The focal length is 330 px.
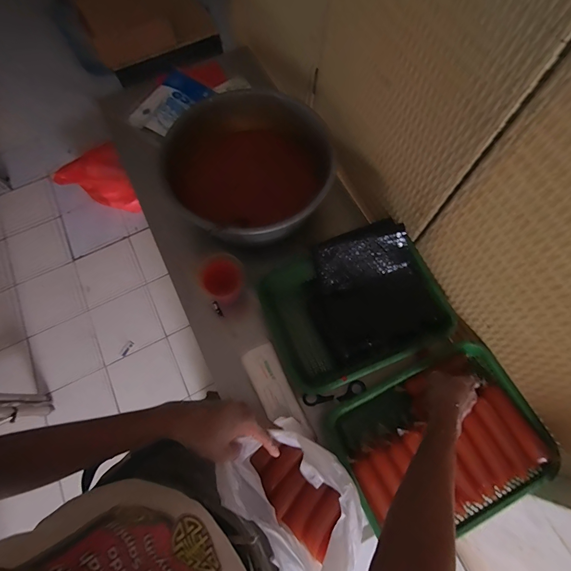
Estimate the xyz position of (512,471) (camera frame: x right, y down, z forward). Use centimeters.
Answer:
(39.3, 32.3, 56.6)

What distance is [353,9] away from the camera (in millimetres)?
666

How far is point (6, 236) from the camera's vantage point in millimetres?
1721

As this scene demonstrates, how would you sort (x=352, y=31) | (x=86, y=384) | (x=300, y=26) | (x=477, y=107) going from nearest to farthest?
(x=477, y=107), (x=352, y=31), (x=300, y=26), (x=86, y=384)

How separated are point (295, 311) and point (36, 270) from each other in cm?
159.8

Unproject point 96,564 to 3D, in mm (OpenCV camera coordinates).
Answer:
(-137, 201, 236)

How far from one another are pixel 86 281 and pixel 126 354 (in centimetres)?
43.1

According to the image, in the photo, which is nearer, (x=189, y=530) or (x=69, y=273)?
(x=189, y=530)

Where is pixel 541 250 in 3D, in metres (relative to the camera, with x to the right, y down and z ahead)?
(0.346, -0.048, 0.441)

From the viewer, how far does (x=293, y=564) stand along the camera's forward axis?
1.575 feet

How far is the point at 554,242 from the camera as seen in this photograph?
42.3 cm

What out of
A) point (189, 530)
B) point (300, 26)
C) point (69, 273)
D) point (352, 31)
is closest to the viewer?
point (189, 530)

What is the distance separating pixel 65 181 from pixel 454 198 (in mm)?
1826

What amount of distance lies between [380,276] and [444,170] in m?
0.228

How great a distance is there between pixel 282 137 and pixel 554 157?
518 mm

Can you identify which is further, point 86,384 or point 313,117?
point 86,384

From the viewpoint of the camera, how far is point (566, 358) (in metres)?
0.477

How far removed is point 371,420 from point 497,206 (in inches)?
17.84

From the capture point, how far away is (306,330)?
2.327 ft

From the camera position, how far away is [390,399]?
0.676 meters

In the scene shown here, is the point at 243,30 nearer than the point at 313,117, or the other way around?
the point at 313,117

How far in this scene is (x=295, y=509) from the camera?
1.927ft

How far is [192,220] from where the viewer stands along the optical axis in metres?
0.783
